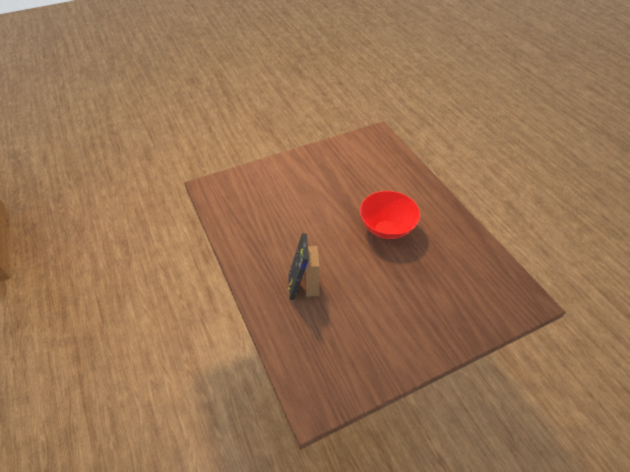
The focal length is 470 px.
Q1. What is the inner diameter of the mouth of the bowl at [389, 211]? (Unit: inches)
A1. about 6.5 inches

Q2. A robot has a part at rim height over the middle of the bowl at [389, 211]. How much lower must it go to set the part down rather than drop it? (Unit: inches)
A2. about 3.0 inches

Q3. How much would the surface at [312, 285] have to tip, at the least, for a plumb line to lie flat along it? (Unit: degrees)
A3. about 0 deg

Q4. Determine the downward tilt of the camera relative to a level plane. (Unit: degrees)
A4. about 50 deg

